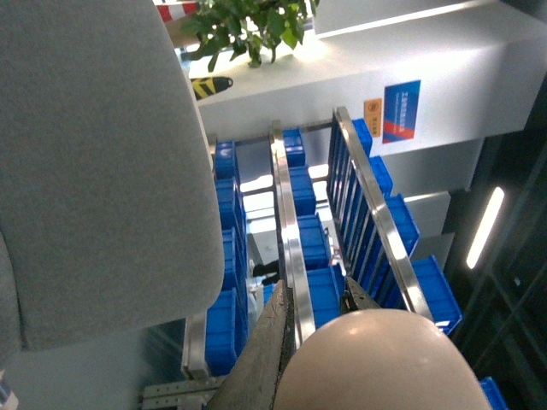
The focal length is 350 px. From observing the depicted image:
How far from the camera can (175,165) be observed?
1.310ft

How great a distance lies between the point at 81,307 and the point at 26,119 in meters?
0.22

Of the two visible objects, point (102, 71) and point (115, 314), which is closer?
point (102, 71)

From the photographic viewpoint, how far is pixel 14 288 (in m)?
0.40

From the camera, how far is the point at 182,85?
380mm

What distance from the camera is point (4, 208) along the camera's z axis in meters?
0.36

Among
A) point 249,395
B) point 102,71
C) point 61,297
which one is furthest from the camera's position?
point 61,297

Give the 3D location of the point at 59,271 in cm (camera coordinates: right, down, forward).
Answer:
(-26.0, 6.6, 39.8)

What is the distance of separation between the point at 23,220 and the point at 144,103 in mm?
184

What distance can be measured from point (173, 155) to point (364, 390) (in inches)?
14.62

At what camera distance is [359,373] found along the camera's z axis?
0.07 meters

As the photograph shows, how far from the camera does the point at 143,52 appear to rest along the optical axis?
1.159 feet

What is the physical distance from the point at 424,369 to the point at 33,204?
424mm

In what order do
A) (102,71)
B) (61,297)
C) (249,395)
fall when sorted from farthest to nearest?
(61,297), (102,71), (249,395)

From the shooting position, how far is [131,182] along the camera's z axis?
0.39m

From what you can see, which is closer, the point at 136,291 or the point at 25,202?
the point at 25,202

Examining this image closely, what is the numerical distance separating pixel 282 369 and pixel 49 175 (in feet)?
1.27

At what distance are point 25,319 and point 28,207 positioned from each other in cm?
14.2

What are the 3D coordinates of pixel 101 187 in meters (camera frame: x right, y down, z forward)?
(-0.202, -0.031, 0.382)

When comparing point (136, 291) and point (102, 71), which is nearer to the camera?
point (102, 71)

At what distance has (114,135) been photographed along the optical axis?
36.9cm

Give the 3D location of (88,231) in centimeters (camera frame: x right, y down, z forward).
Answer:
(-22.3, 1.9, 39.3)

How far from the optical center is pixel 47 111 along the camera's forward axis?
344 millimetres
